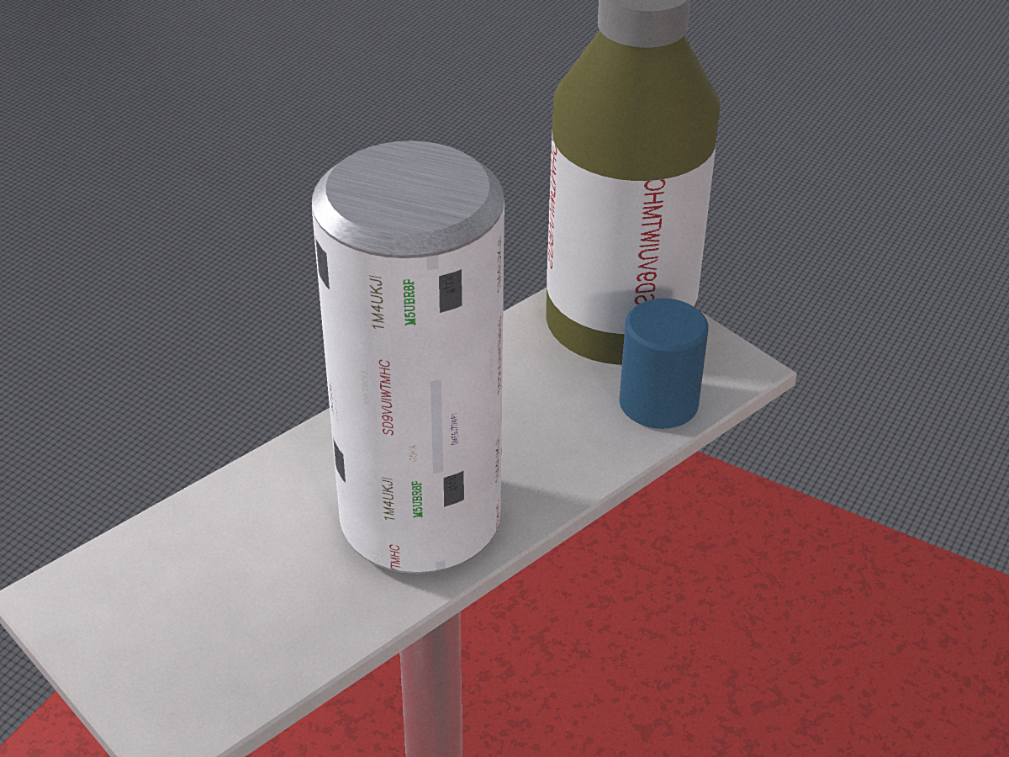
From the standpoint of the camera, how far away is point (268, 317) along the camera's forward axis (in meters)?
2.090

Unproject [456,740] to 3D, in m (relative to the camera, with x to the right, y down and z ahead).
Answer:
(-0.019, 0.146, 0.615)

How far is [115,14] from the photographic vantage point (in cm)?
272.7

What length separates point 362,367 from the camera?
43.2 cm

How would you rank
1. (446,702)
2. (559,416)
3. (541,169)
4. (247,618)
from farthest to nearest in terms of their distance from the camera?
(541,169) → (446,702) → (559,416) → (247,618)

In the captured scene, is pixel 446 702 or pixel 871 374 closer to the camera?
pixel 446 702

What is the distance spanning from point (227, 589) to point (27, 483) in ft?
4.757

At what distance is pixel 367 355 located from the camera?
16.84 inches

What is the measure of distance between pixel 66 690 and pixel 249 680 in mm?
54

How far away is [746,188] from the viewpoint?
2335 mm

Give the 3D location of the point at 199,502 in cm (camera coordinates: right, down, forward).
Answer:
(-10.2, 4.2, 51.3)

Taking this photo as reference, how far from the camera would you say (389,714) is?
2.518 feet

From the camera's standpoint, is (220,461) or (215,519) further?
(220,461)

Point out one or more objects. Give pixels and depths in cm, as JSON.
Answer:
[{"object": "bottle", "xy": [628, 175], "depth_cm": 51.3}]

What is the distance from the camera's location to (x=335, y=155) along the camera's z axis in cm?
239.3

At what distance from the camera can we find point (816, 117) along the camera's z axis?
2492mm

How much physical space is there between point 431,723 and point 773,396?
7.28 inches

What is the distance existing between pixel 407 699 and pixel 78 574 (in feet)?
0.519
